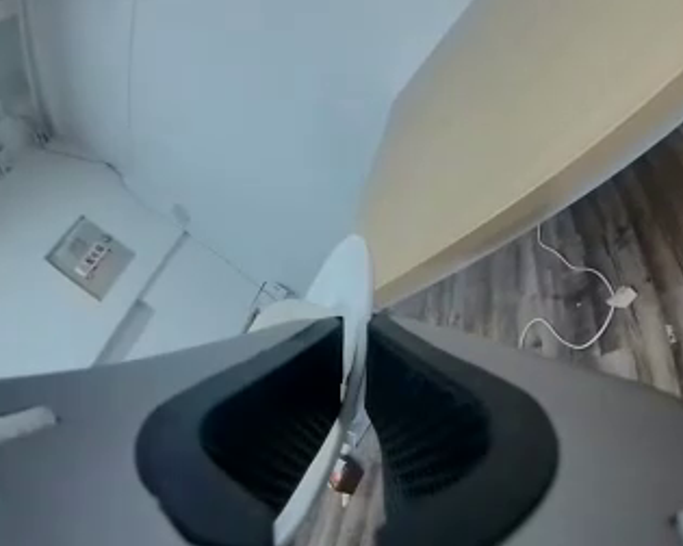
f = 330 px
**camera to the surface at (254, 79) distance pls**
About 1.229 m

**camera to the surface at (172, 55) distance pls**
About 1.260 m

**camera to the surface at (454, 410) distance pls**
About 0.076 m

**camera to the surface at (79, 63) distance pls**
About 1.530 m

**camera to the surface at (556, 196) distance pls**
About 0.237 m

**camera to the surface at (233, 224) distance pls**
About 2.285 m

